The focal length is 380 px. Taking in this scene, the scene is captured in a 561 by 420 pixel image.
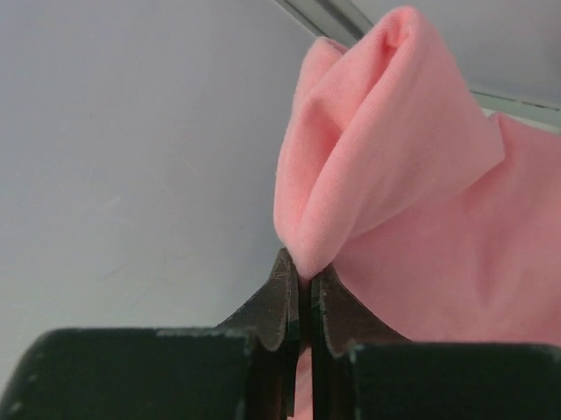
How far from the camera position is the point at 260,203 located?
0.379m

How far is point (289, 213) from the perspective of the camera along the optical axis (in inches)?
4.64

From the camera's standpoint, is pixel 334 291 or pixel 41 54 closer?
pixel 334 291

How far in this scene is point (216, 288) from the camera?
1.296 ft

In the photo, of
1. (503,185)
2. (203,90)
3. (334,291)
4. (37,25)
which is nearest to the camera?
(334,291)

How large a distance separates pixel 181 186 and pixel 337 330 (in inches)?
10.92

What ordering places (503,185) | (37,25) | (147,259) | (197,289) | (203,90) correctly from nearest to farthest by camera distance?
1. (503,185)
2. (37,25)
3. (203,90)
4. (147,259)
5. (197,289)

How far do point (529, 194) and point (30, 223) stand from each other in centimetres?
32.7

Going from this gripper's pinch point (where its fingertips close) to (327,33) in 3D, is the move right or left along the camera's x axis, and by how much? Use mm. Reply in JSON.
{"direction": "right", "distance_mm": 32}

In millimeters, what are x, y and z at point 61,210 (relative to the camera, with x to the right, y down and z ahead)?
(-160, 0, 291)

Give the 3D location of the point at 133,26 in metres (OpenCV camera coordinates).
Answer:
(-0.099, -0.125, 0.265)

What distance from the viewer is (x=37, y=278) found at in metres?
0.302

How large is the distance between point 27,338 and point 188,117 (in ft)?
0.720

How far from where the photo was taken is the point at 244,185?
1.186ft

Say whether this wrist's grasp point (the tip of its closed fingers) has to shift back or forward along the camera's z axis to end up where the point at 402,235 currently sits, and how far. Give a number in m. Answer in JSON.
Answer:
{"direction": "forward", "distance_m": 0.021}

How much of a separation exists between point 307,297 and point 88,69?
242 mm

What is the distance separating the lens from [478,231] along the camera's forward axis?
19.0 cm

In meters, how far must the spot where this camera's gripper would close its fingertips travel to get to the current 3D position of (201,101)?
0.205

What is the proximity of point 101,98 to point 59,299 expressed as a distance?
0.166 m

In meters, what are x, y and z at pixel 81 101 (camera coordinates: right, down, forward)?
(-0.135, -0.074, 0.269)

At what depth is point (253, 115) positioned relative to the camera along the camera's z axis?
13.28 inches

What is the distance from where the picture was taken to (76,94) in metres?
0.266

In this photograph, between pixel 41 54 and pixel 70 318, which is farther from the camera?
pixel 70 318

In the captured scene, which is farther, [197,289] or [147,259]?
[197,289]

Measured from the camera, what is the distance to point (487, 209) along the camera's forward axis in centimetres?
19.1

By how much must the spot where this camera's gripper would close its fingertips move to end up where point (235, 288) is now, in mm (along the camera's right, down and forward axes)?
(-58, 65, 259)
